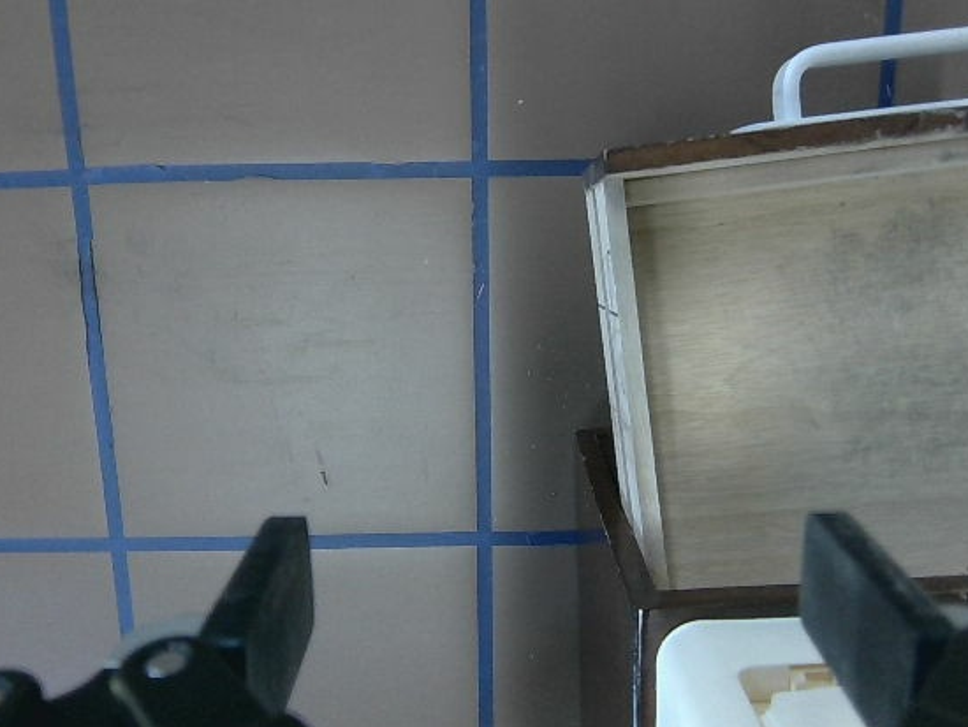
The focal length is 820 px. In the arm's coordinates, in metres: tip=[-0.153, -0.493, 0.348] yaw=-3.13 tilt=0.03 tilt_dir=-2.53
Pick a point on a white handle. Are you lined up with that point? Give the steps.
White handle: pixel (951, 41)
Where the gripper would land: (515, 277)
Offset right in the image ≈ 0.180 m
Offset up in the image ≈ 0.115 m
Image right, in the arm's axes = (cos(yaw), sin(yaw)) = (cos(-3.13), sin(-3.13)) = (-1.000, -0.012)
Image up, in the arm's axes = (-sin(yaw), cos(yaw)) = (0.012, -1.000)
Move = offset right · image right + offset up · image up = 0.180 · (-1.000, -0.012) + 0.115 · (0.012, -1.000) = (-0.179, -0.117) m
Target = tip + move = (-0.153, -0.493) + (-0.179, -0.117) = (-0.332, -0.610) m
Length of the move = √((-0.179)² + (-0.117)²) = 0.214 m
Lined up (within 0.02 m)? 0.214 ≥ 0.02, so no
